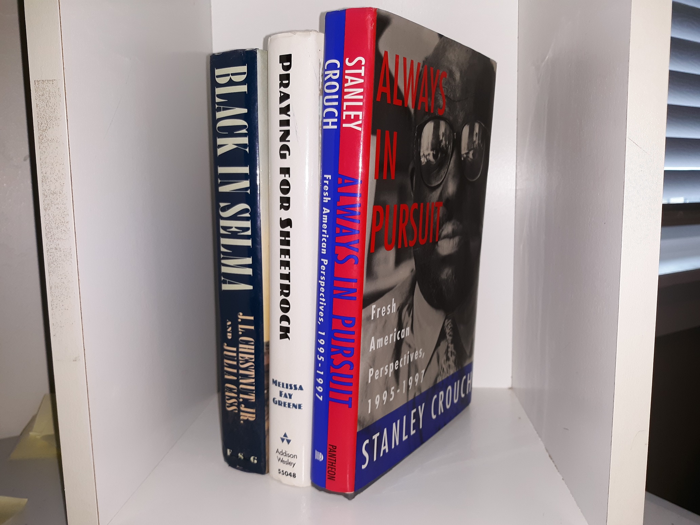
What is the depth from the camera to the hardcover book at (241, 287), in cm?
37.8
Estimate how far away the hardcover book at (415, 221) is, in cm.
34.2
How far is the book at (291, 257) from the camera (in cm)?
36.0
